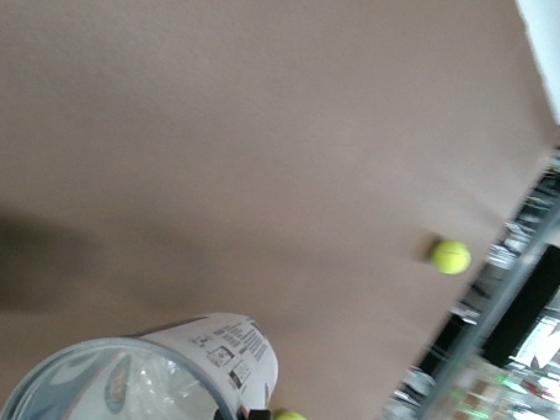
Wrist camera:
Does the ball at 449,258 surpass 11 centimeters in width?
no
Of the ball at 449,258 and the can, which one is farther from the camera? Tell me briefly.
The farther one is the ball.
